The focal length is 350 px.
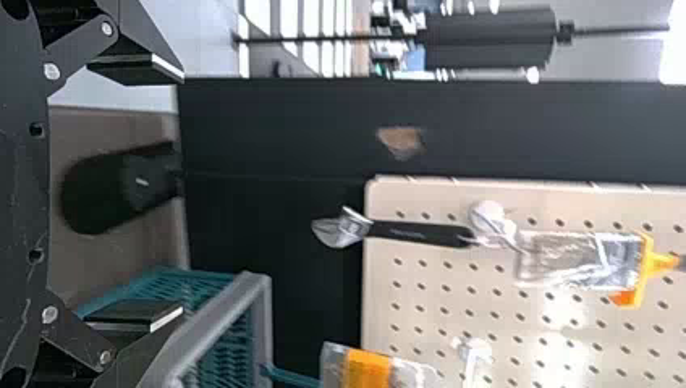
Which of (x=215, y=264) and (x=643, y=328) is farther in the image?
(x=215, y=264)

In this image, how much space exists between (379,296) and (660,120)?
390mm

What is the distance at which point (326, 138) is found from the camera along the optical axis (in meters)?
0.461

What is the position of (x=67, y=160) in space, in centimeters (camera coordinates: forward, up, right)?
(32.5, 3.0, -25.9)

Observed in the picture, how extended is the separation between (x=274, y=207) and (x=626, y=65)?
3.654m

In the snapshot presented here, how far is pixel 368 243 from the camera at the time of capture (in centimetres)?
42.0

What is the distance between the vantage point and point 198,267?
0.509m

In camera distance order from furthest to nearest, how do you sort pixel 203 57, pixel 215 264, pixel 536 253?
pixel 203 57 > pixel 215 264 > pixel 536 253

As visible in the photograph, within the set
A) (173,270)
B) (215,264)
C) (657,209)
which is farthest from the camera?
(215,264)

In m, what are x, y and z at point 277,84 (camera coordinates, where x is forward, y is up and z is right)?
(0.460, 0.142, -0.087)

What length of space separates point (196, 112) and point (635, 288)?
52.1cm

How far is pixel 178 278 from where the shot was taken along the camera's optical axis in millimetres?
424

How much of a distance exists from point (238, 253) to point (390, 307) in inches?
8.81

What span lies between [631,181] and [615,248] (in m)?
0.187

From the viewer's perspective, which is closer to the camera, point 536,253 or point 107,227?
point 536,253

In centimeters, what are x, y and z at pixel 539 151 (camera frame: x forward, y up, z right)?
(42.7, 5.1, 24.1)

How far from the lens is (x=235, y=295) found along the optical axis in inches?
14.60

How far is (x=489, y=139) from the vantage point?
434mm

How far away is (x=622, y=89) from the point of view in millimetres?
406

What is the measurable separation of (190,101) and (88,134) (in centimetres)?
15.4

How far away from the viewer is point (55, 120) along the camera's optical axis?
0.315 meters

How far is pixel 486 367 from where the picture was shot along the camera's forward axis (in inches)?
16.54

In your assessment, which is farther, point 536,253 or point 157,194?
point 157,194
